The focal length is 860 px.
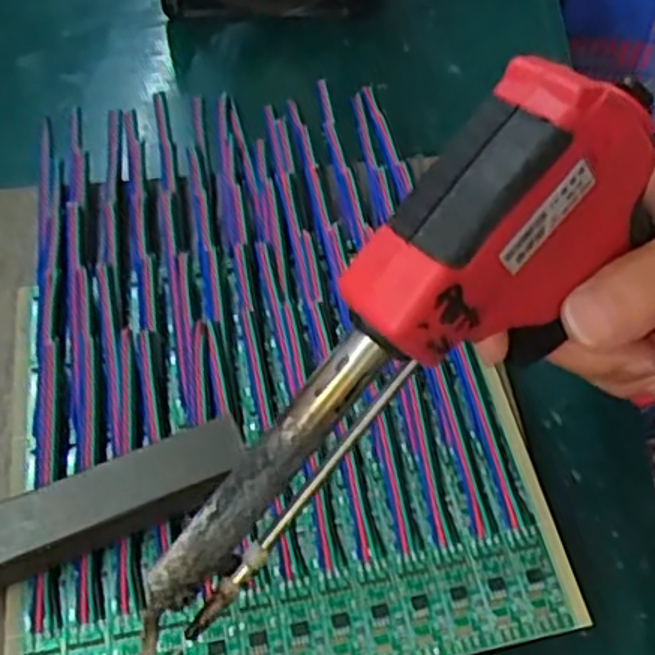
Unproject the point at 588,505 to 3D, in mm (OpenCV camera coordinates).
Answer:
(95, 65, 311)

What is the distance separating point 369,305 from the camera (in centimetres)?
20.9

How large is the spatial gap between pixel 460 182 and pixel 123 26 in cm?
34.0

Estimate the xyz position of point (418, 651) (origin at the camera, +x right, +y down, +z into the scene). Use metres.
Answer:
(0.027, 0.093, 0.250)

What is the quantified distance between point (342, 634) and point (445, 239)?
123 mm

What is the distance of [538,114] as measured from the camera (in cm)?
20.3

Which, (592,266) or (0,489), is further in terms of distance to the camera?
(0,489)

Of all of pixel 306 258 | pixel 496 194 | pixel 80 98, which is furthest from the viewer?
pixel 80 98

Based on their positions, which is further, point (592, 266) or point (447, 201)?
point (592, 266)

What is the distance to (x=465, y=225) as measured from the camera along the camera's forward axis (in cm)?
20.3

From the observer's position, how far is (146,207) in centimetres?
34.4

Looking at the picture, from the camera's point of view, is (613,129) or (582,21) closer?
(613,129)

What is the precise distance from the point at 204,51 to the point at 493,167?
33.6cm

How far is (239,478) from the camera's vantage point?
219 millimetres

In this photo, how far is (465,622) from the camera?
254mm

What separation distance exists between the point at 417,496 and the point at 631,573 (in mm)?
83

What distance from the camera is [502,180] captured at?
0.20 m

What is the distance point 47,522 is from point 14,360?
7.7 centimetres

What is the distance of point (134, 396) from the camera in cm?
29.9

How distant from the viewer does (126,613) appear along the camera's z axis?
25.8cm

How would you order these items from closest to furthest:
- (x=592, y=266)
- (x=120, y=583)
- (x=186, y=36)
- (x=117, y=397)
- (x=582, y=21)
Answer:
1. (x=592, y=266)
2. (x=120, y=583)
3. (x=117, y=397)
4. (x=186, y=36)
5. (x=582, y=21)

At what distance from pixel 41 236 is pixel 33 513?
125 millimetres

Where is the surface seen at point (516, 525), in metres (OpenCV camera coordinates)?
(0.060, 0.062, 0.271)
